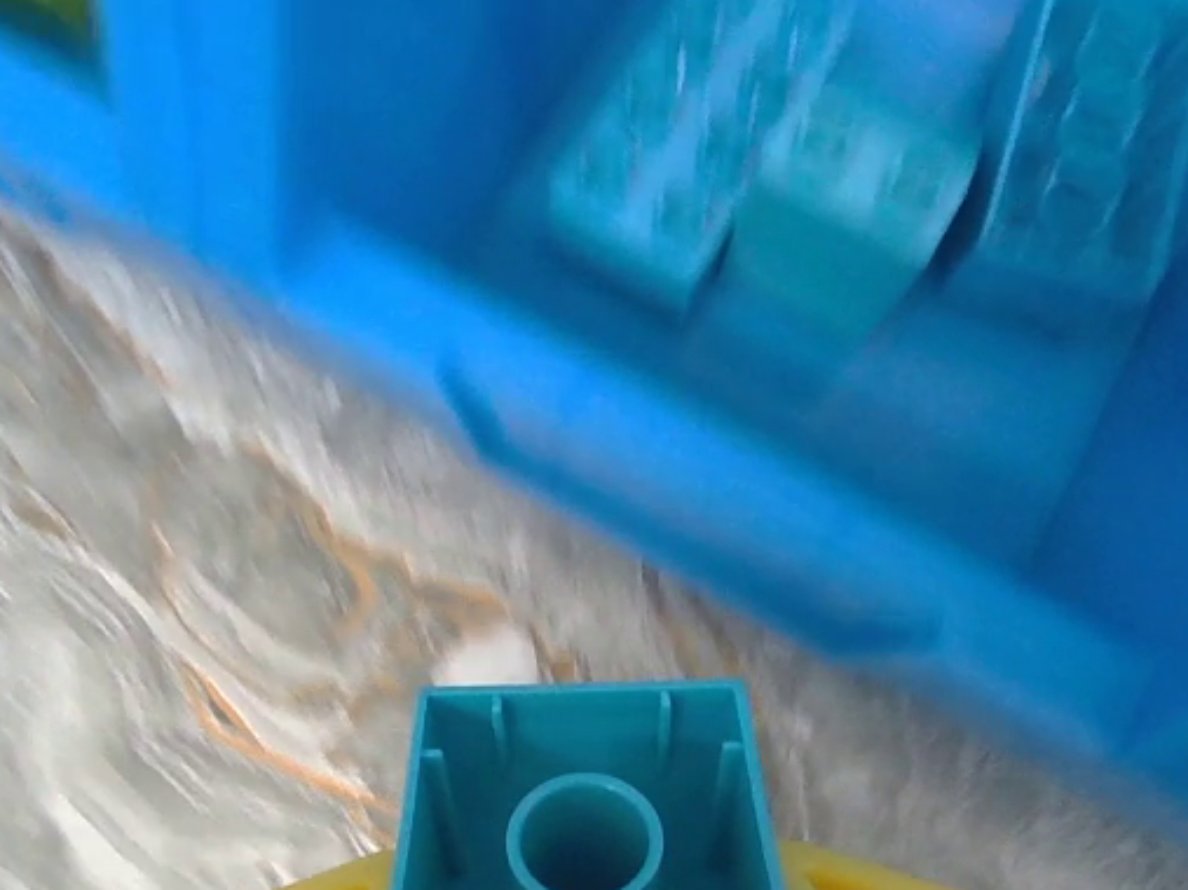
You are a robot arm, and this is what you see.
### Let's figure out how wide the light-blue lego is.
31 mm

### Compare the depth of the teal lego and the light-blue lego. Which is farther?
the light-blue lego

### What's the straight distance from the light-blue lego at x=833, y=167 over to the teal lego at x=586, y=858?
115 mm

